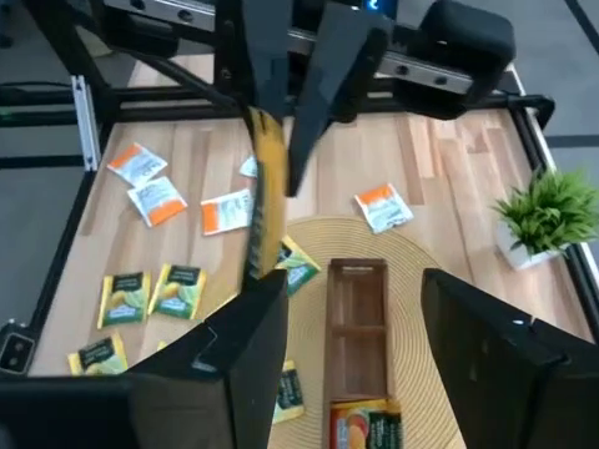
Q: distance between the spot at 579,294 and the spot at 320,146 in metres? Digits only.
0.447
Could you check which is nearer to the camera, the spot at 503,132 or the spot at 579,294?
spot at 579,294
depth from camera for the spot at 473,246
Measure in metres. Digits only.
0.574
With the spot at 590,275 as zero, what's the depth of the spot at 320,146 in metres? Digits only.
0.174
i need the depth for the spot at 377,341
Measure in metres. Digits only.
0.504
What is the distance between the camera and the spot at 537,157 in metres? Digits only.
0.635
